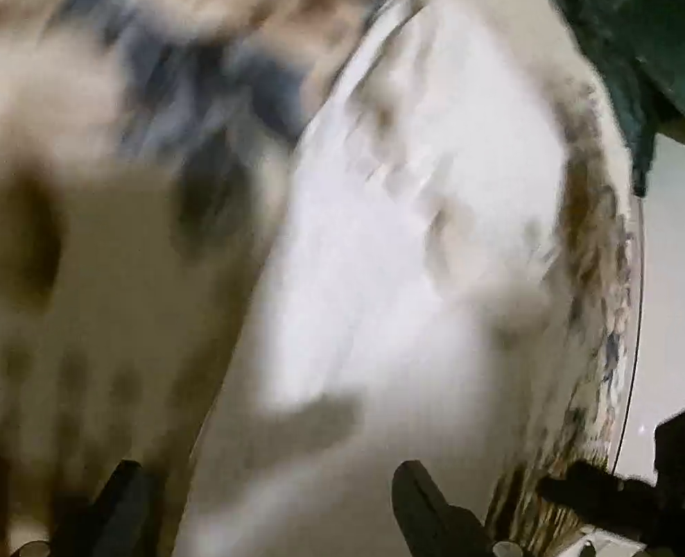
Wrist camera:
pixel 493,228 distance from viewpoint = 28.8cm
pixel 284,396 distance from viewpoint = 17.1cm
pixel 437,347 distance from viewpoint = 24.0cm
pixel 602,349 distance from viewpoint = 49.4cm
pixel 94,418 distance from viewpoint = 11.8cm
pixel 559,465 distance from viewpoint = 40.6cm
